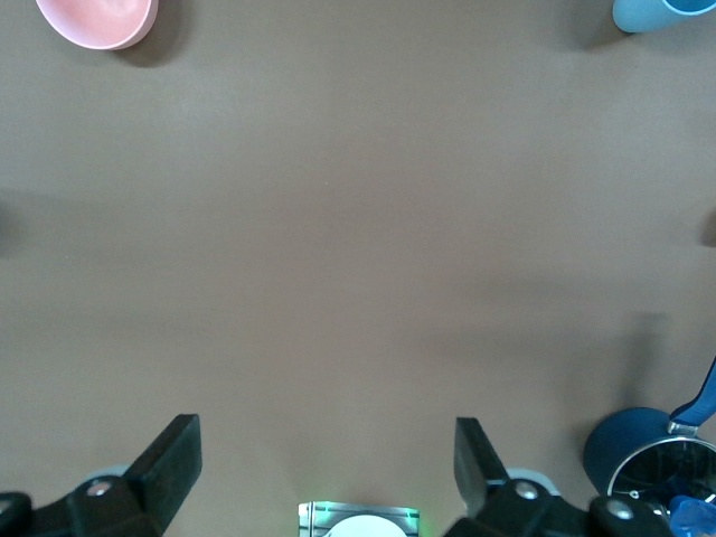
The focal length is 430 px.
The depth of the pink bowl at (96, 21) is 0.518 m.
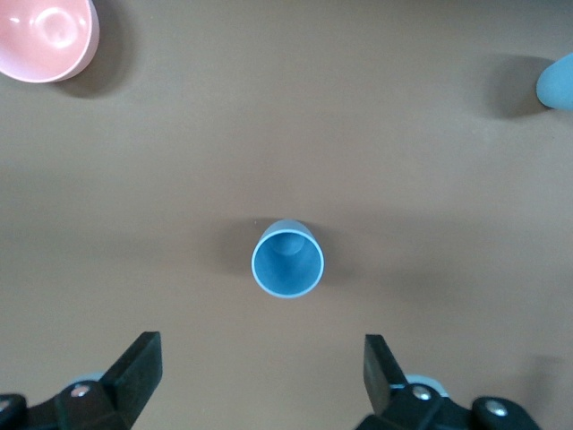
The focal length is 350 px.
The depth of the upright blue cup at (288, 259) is 0.477 m.
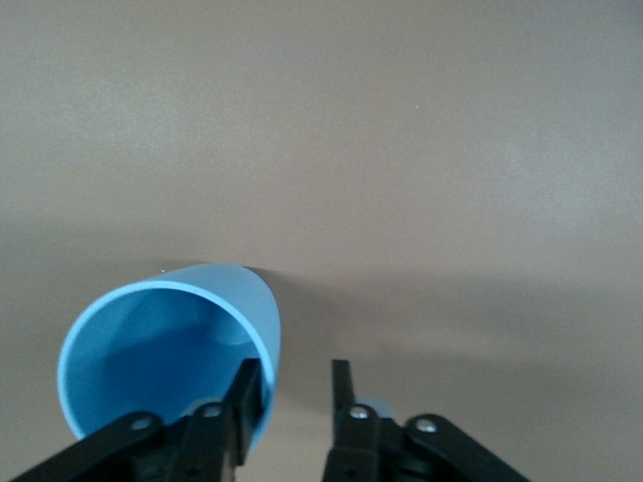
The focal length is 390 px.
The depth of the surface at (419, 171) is 0.234 m.
